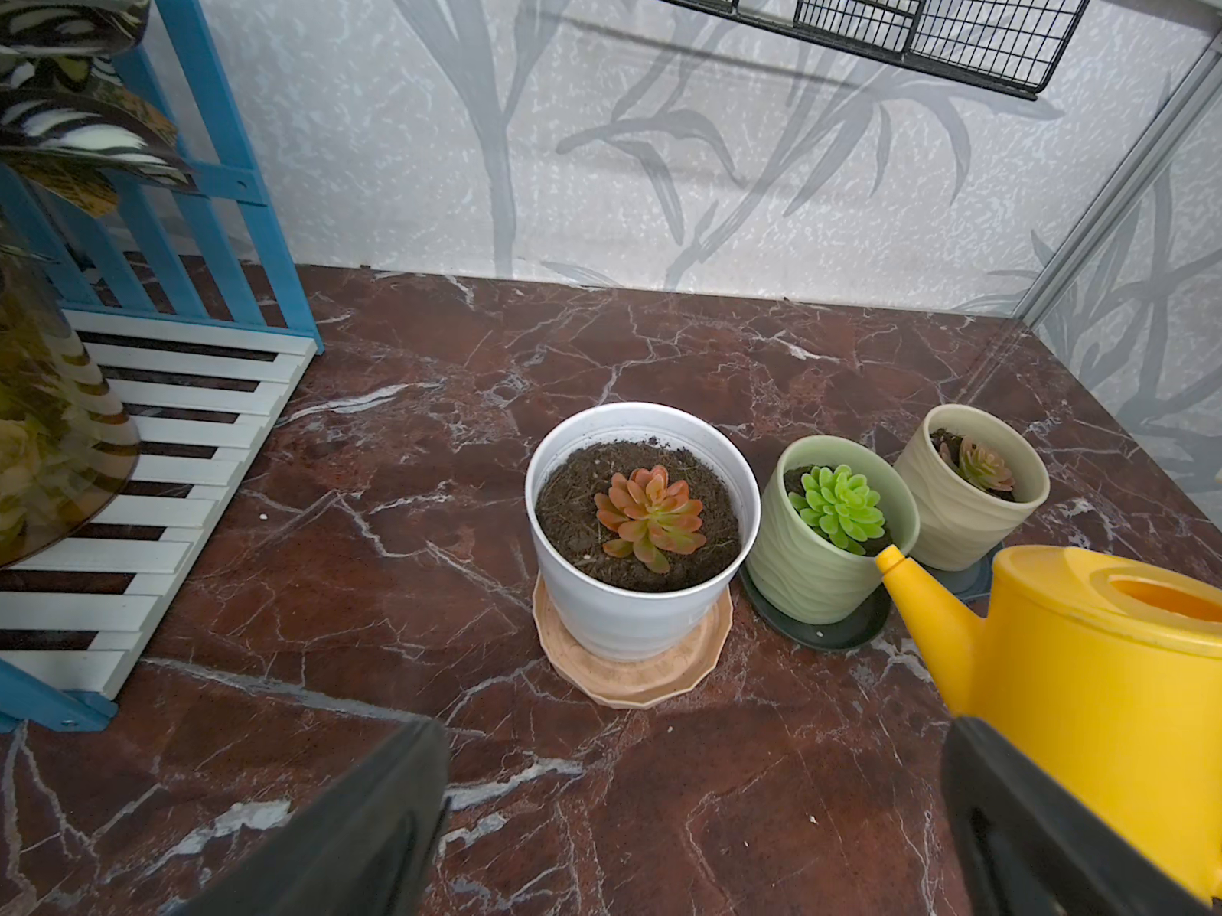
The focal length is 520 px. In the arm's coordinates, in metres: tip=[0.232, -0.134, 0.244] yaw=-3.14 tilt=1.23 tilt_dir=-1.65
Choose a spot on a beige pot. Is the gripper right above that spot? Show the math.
Beige pot: pixel (971, 495)
Spot straight below the gripper: (584, 888)
Gap right in the picture: about 0.245 m
Gap up in the picture: about 0.210 m
Picture right, in the arm's axes = (cos(yaw), sin(yaw)) = (cos(-3.14), sin(-3.14)) = (-1.000, -0.002)
Picture up, in the arm's axes = (-sin(yaw), cos(yaw)) = (0.002, -1.000)
Move = gap right * picture right + gap up * picture up = 0.245 * (-1.000, -0.002) + 0.210 * (0.002, -1.000) = (-0.245, -0.210) m
Goal = tip + move = (0.232, -0.134) + (-0.245, -0.210) = (-0.013, -0.344) m
Length of the move = sqrt((-0.245)^2 + (-0.210)^2) = 0.323 m
Lined up (within 0.02 m)? 0.323 >= 0.02, so no
